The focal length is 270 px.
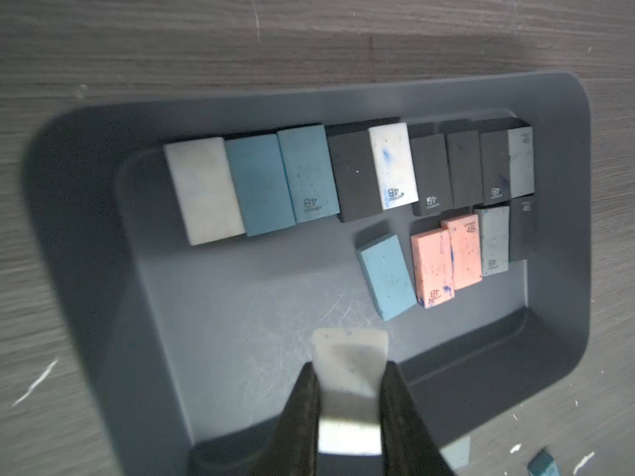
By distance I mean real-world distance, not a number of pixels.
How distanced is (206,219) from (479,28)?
0.204 meters

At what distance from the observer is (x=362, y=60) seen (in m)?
0.149

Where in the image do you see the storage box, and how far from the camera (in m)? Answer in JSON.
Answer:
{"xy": [81, 231], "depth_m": 0.111}

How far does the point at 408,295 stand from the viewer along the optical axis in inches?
6.33

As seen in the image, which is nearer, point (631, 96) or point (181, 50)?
point (181, 50)

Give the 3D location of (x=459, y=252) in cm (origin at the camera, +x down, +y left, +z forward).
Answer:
(0.9, -9.4, 16.7)

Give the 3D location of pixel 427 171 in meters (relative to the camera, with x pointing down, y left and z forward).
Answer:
(-0.038, -0.067, 0.154)

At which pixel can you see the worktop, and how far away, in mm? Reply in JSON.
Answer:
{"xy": [328, 41], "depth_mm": 143}

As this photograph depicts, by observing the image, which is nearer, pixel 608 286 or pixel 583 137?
pixel 583 137

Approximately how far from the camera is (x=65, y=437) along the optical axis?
0.143 metres

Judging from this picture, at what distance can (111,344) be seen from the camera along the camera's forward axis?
0.379 ft

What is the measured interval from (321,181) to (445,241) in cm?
8.9

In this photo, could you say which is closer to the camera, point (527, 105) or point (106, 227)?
point (106, 227)

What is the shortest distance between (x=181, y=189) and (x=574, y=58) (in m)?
0.295

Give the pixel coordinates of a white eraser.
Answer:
(351, 346)

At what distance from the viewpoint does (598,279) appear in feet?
0.751

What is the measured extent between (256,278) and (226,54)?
0.354 ft

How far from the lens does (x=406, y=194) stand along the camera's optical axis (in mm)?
152

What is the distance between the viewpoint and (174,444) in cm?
14.4

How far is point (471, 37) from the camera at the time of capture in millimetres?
163
